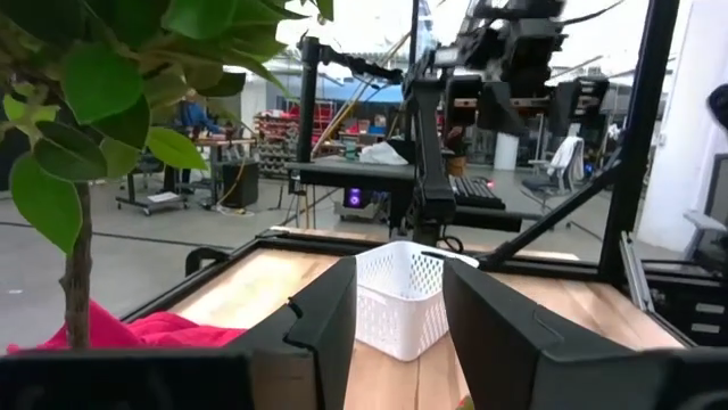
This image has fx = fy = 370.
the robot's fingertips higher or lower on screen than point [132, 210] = lower
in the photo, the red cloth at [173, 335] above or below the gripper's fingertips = below
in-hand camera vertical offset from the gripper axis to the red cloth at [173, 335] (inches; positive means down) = 7.9
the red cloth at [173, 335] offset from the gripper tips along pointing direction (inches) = 8.6
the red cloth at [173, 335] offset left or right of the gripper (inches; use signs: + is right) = -8.4
